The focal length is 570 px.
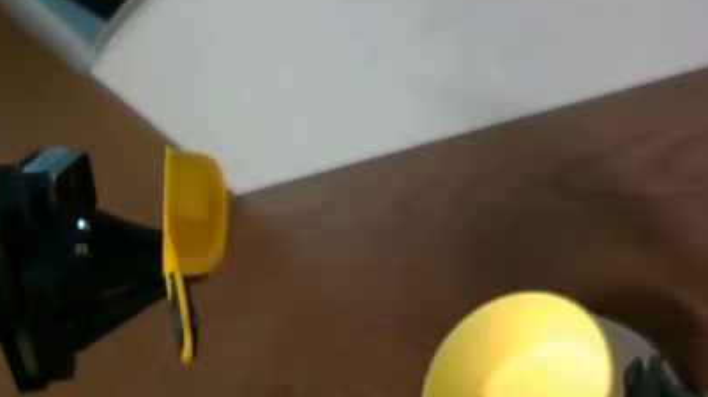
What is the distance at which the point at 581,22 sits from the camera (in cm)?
52.6

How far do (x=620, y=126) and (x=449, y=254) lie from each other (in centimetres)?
19.3

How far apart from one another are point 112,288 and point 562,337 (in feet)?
0.88

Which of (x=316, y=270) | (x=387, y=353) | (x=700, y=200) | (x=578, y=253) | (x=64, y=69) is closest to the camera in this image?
(x=700, y=200)

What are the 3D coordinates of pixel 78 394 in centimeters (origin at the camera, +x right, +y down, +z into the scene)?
(-45.8, 32.5, 90.3)

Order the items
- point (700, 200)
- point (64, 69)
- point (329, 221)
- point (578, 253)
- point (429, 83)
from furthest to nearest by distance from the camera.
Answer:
point (64, 69)
point (329, 221)
point (429, 83)
point (578, 253)
point (700, 200)

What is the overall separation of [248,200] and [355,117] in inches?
14.92

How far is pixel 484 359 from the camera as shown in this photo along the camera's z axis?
38.9 cm

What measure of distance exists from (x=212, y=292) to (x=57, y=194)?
0.66m

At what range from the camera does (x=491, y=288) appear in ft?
1.68

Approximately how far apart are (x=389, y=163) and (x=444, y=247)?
0.23 m

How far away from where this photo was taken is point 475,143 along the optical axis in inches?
26.57

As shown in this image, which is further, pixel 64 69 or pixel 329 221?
pixel 64 69

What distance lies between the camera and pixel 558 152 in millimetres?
568

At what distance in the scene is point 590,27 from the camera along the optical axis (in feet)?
1.73

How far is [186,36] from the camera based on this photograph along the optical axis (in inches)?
31.17

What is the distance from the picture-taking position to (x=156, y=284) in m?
0.28

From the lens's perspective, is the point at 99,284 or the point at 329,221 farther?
the point at 329,221

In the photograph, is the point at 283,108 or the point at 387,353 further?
the point at 283,108

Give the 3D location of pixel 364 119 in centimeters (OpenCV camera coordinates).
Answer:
(1.2, -10.4, 76.6)

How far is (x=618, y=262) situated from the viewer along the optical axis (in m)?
0.44

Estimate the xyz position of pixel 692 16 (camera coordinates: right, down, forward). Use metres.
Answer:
(0.270, -0.145, 0.484)

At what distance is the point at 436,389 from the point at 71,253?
0.24 meters
